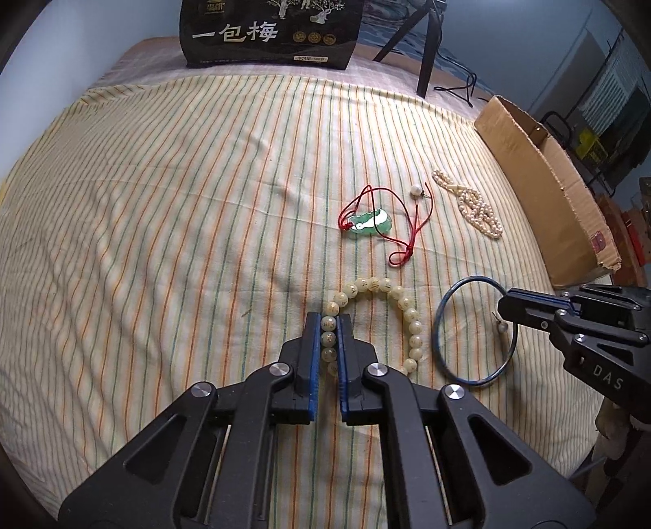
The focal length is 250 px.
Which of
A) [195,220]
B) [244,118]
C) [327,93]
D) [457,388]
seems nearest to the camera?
[457,388]

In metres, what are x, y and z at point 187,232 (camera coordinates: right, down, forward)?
(-0.080, -0.014, 0.129)

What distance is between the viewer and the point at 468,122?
283 millimetres

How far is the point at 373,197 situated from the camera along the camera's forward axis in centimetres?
16.9

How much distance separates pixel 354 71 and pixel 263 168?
0.256m

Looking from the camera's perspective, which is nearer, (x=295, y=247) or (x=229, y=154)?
(x=295, y=247)

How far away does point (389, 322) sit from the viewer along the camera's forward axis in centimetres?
13.2

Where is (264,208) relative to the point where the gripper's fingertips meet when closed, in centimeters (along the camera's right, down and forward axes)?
(-3.7, -6.5, 1.7)

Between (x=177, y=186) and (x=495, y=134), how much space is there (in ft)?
1.131

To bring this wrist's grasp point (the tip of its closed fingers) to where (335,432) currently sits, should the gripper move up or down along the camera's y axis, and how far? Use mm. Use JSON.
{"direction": "down", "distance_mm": 51}

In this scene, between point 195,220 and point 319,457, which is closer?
point 319,457

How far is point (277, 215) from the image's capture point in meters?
0.147

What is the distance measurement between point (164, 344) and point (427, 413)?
0.391 feet

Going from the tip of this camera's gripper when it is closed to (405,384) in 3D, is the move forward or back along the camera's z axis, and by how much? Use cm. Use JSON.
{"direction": "back", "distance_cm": 6.0}

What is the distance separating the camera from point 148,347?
9.9cm

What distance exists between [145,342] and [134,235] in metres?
0.065

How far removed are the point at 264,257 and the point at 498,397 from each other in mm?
177

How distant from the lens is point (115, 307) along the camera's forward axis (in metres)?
0.100

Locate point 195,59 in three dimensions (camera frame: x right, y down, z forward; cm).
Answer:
(-17.7, -26.7, 22.4)

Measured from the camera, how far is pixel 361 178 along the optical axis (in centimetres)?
17.5

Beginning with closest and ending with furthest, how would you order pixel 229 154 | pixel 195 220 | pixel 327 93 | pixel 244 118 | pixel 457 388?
pixel 457 388 → pixel 195 220 → pixel 229 154 → pixel 244 118 → pixel 327 93

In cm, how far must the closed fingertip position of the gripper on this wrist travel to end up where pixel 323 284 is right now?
2.1

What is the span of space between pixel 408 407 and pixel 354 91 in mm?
294

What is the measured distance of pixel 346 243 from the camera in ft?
0.487

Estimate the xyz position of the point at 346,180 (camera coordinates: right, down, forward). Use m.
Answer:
(0.014, -0.055, 0.171)

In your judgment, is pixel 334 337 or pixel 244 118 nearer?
pixel 334 337

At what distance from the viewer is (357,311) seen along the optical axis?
0.433 ft
